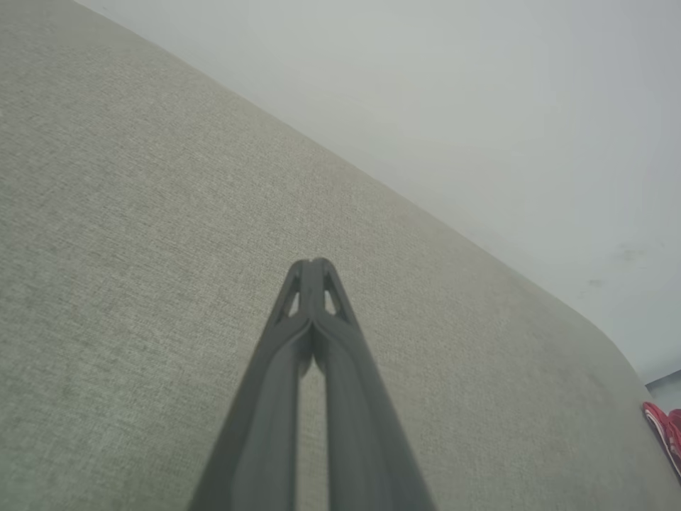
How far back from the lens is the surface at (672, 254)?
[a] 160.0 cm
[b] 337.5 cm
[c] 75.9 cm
c
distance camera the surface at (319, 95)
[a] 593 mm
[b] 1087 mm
a
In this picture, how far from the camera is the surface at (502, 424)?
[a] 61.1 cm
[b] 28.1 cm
b
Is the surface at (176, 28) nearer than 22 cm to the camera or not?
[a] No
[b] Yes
a
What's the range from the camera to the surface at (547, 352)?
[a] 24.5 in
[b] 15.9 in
b
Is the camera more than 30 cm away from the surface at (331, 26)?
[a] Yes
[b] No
a
